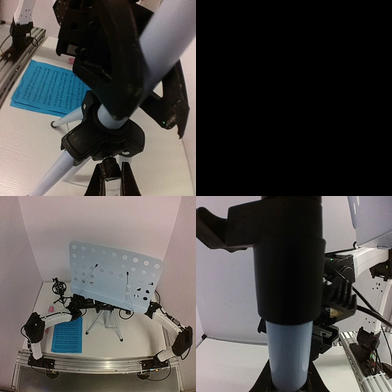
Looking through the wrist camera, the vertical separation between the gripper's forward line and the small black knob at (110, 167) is 1 cm up.
